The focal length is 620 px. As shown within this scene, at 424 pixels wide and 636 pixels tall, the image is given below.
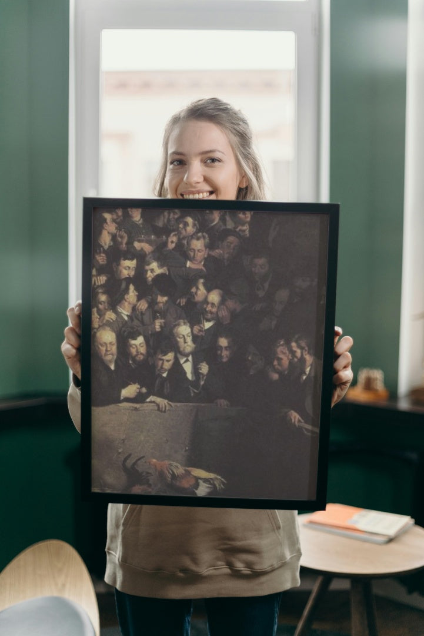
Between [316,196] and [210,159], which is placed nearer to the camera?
[210,159]

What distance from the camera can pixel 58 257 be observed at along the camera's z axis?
2.52 m

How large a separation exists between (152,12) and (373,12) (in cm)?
90

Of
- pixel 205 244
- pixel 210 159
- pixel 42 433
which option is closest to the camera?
pixel 205 244

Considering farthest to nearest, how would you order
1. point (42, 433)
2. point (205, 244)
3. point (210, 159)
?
1. point (42, 433)
2. point (210, 159)
3. point (205, 244)

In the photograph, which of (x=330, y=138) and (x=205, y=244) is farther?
(x=330, y=138)

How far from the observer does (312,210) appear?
0.91 meters

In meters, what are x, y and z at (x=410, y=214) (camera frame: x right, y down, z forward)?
(0.81, -0.42, 2.54)

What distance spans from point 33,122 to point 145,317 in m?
1.86

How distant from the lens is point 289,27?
2.53 metres

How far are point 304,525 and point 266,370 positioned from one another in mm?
1164

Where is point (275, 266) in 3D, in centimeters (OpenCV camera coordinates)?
(9, -8, 92)

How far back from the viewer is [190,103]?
3.94 feet

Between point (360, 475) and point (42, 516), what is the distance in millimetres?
1310

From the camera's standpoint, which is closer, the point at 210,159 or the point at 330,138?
the point at 210,159

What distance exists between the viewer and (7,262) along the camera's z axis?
2.43 m

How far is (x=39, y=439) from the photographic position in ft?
8.16

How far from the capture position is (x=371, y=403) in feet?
7.98

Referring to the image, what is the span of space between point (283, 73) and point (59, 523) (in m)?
2.07

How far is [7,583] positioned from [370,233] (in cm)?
210

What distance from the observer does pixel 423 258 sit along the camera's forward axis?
262 cm

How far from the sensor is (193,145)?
1.12 meters

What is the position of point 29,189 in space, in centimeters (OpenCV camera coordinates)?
(-74, -52, 253)
